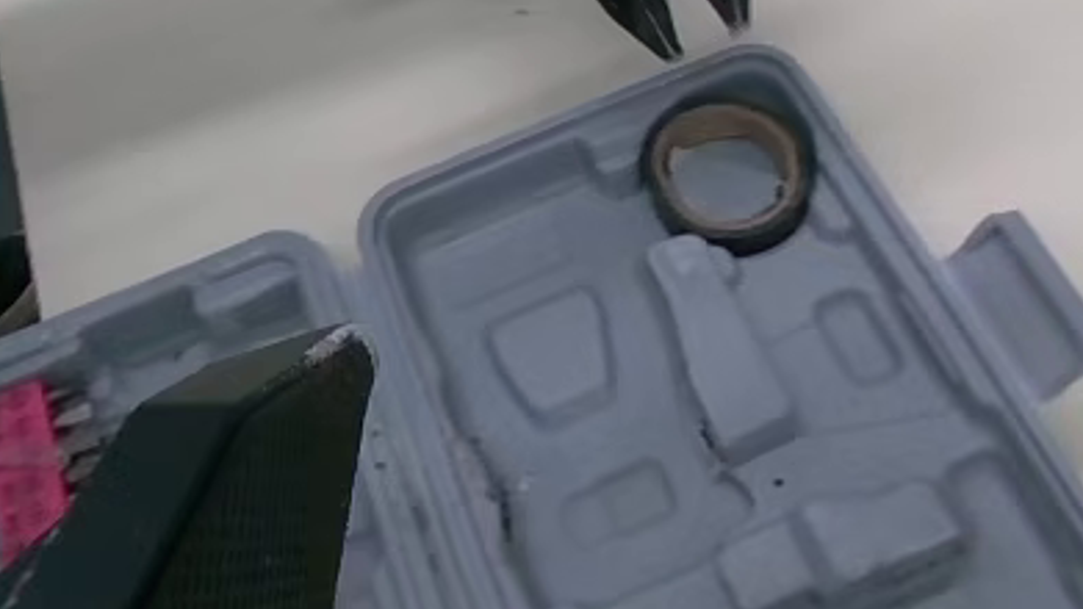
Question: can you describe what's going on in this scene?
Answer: an open grey plastic case with molded compartments lies on a pale surface, with a roll of dark tape in one corner. part of something bright pink shows in the other half of the case at the left. dark gripper fingers reach into view from the edges.

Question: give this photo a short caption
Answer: roll of tape in a grey tool case

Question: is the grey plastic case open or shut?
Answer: it's open

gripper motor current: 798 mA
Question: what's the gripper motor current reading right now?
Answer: 798 mA

